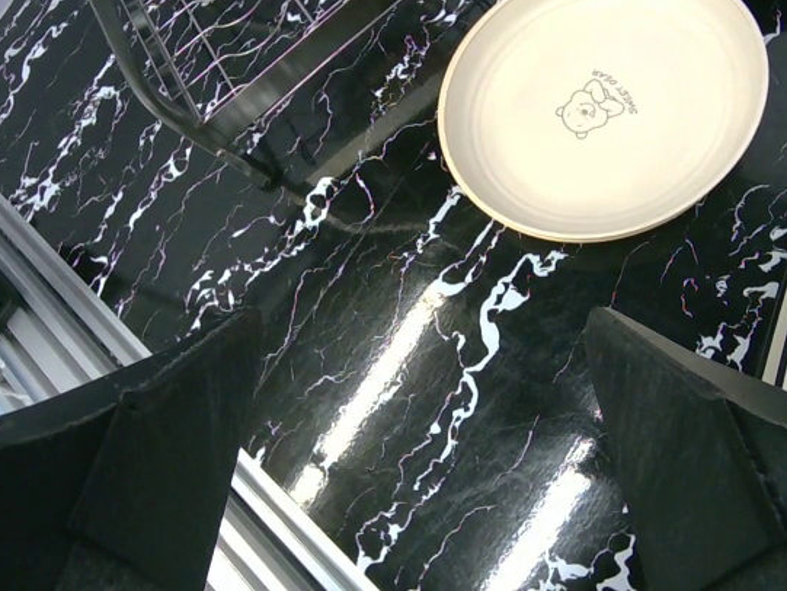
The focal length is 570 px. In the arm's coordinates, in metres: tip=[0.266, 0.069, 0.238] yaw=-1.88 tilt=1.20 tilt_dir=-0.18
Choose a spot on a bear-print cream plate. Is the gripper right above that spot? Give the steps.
Bear-print cream plate: at (602, 96)
Going straight down, the gripper lands at: (542, 385)
Error right in the image ≈ 0.055 m
Error up in the image ≈ 0.182 m
Image right, in the arm's axes = (cos(yaw), sin(yaw)) = (cos(-1.88), sin(-1.88)) = (-0.304, -0.953)
Image up, in the arm's axes = (-sin(yaw), cos(yaw)) = (0.953, -0.304)
Move = error right × image right + error up × image up = 0.055 × (-0.304, -0.953) + 0.182 × (0.953, -0.304) = (0.157, -0.108) m
New position = tip + move = (0.266, 0.069) + (0.157, -0.108) = (0.423, -0.039) m
Length of the move = √(0.157² + (-0.108)²) = 0.191 m
Lined up (within 0.02 m)? 0.191 ≥ 0.02, so no
